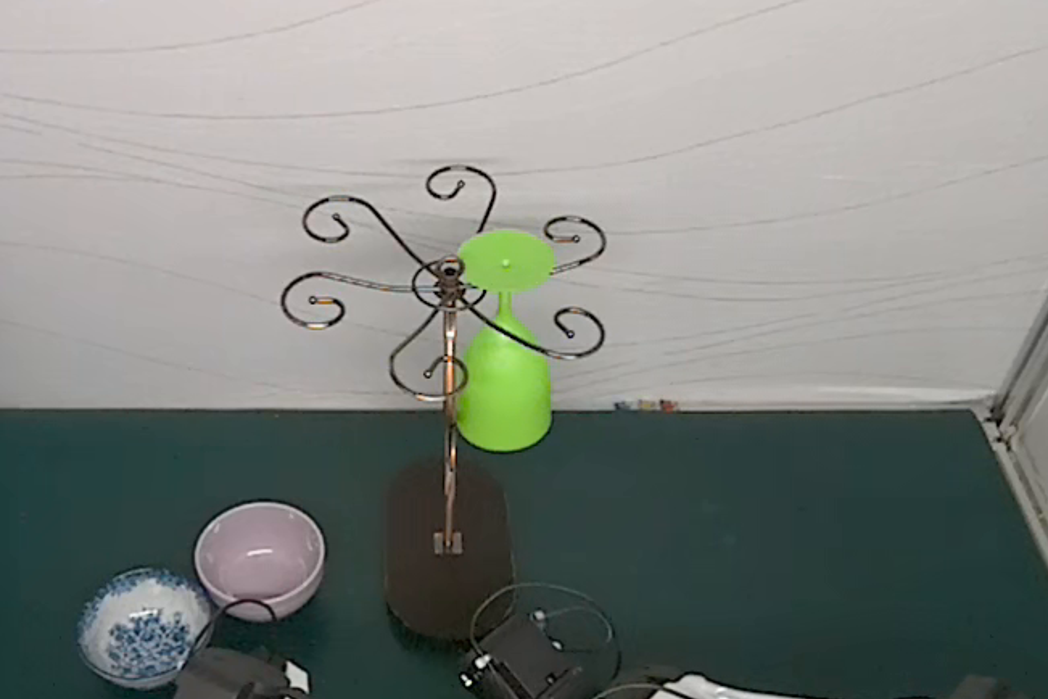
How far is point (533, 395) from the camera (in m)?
0.966
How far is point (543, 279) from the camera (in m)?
0.872
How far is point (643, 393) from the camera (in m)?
1.271
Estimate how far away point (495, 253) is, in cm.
89.5
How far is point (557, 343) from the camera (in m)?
0.833
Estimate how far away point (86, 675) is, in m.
0.980
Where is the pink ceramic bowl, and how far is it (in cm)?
(256, 559), 107.0 cm
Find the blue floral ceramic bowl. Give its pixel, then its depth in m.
(147, 627), 1.051 m
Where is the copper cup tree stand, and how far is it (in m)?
(453, 519), 1.078 m
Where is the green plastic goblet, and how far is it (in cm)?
(504, 377), 94.7 cm
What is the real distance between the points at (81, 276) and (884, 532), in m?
0.818
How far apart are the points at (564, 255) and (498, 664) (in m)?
0.326
